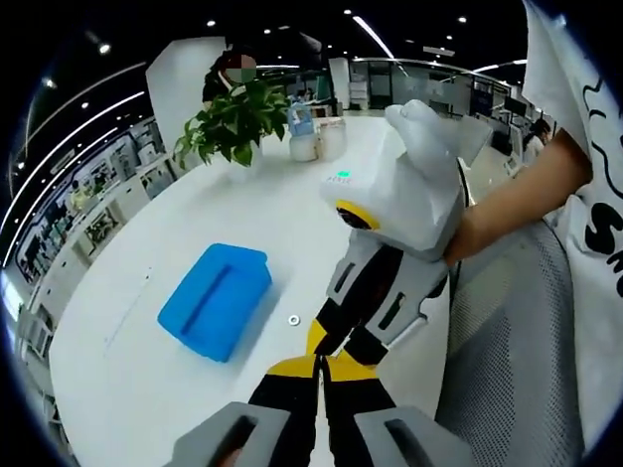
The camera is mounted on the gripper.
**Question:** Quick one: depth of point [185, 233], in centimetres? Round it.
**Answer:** 49 cm

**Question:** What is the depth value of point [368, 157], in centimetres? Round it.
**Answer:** 10 cm

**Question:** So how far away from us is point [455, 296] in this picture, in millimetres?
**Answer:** 250 mm

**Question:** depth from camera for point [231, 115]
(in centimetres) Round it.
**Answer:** 48 cm

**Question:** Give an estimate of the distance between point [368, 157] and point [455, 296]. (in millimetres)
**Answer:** 274 mm

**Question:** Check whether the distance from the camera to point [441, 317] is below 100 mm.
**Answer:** no

